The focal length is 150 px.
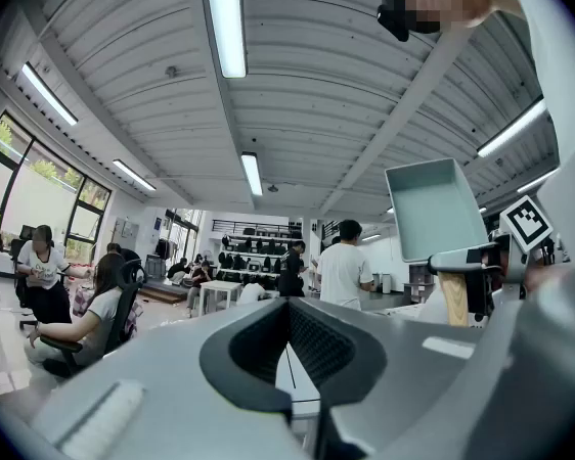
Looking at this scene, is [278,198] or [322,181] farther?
[278,198]

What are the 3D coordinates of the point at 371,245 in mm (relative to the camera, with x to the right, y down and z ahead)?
(3708, 721, 6271)

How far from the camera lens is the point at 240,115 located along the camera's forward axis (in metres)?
1.587

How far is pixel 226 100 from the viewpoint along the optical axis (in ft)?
4.154

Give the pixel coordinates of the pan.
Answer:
[430, 211]

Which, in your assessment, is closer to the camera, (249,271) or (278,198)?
(249,271)

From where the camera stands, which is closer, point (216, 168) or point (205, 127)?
point (205, 127)

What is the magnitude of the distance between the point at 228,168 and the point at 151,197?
3.553 meters

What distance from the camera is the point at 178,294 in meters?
3.389

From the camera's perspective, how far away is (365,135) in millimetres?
1782

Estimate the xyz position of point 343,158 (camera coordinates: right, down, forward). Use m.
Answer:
(0.922, -1.176, 2.318)

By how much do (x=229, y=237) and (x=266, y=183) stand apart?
162.2cm

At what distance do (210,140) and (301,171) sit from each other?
1.632m

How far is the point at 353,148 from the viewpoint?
2055 millimetres

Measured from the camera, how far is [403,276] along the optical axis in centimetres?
457.0

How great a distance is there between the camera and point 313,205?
4338mm

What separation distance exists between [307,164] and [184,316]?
381.5cm

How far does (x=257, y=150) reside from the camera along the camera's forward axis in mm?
2238
